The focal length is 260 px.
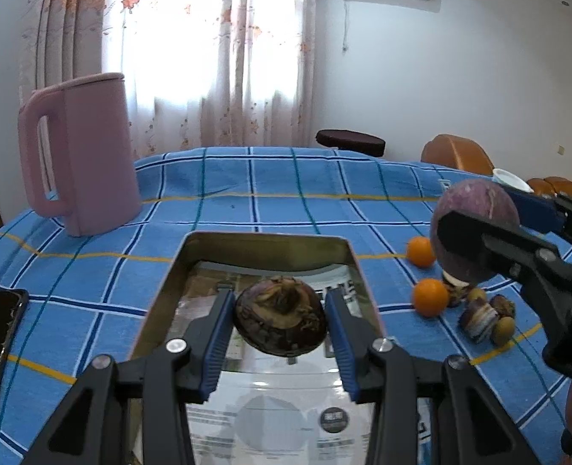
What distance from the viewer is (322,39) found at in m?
2.048

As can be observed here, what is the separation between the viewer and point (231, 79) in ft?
4.055

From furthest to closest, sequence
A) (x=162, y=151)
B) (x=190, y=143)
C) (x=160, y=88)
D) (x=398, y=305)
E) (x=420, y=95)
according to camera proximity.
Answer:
(x=420, y=95), (x=190, y=143), (x=162, y=151), (x=160, y=88), (x=398, y=305)

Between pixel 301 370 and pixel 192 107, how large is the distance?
1.292 m

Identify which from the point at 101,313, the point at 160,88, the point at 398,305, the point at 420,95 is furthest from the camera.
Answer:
the point at 420,95

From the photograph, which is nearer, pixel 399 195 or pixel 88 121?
pixel 88 121

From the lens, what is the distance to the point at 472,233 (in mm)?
79

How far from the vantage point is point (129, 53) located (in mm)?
681

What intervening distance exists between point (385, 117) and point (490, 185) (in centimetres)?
254.5

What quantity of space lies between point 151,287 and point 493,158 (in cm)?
287.1

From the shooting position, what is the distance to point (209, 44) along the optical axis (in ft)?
3.448

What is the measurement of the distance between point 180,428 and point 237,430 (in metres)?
0.106

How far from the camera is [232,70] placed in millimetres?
1226

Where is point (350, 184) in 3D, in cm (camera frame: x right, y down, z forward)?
(10.9, -8.2, 42.8)

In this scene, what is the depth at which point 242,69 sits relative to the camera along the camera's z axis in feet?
4.329

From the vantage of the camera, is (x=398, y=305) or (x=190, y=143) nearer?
(x=398, y=305)

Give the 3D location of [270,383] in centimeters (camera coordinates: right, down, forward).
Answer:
(-1.0, 10.1, 15.4)

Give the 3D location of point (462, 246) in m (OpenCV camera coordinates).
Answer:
(0.069, 0.006, 0.084)

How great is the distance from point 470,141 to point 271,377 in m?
1.753

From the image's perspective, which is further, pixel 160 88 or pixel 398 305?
pixel 160 88

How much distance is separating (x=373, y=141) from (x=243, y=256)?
208.2cm

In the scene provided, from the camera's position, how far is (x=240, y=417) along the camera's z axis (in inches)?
5.09

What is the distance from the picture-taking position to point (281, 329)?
3.88 inches
